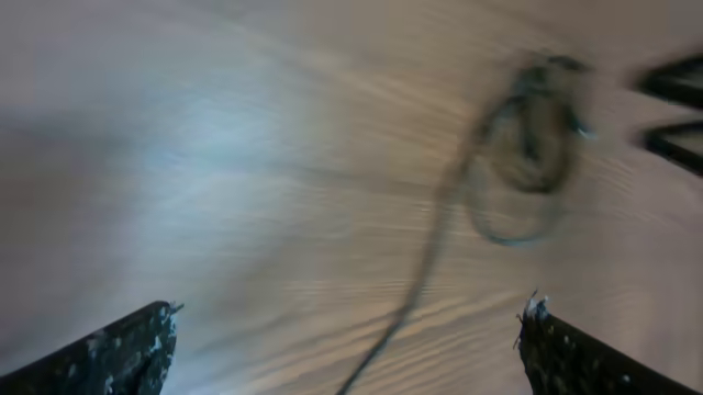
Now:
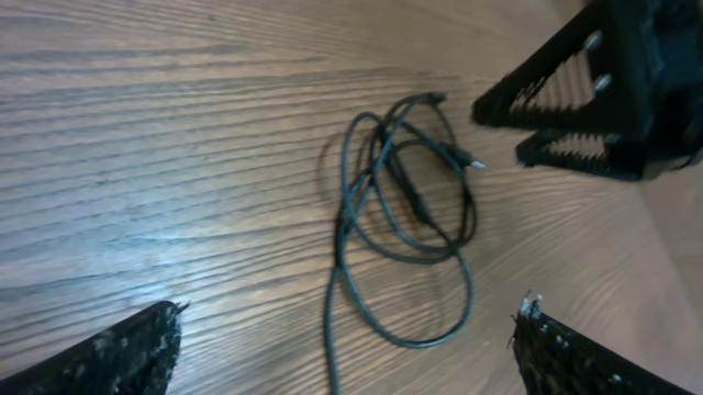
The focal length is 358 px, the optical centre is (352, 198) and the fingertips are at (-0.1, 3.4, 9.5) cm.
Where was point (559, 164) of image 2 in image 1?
[672, 153]
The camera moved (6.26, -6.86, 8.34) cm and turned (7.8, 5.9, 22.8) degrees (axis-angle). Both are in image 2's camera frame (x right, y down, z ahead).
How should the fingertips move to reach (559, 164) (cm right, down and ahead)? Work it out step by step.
Match in image 1: (672, 153)
Lens distortion: small
Corrected for the turn = (672, 153) rotated by (-7.8, -5.9, -22.8) degrees = (576, 101)
Parallax in y = 101 - 164 = -63 px
Pixels from centre = 101 - 198 = -97 px
Depth = (focal length · move down - pixels from centre · move ahead) / parallax = (358 · (-6.86) - (-97) · 8.34) / (-63) = (-2455.88 - (-808.98)) / (-63) = -1646.9 / (-63) = 26.1 cm
Right of the camera ≈ 15.2 cm
Down from the camera ≈ -2.5 cm
Offset = (right, down, depth) - fingertips = (15.2, -2.5, 26.1) - (-0.1, 3.4, 9.5) = (15.3, -5.9, 16.6) cm
Between the fingers? no
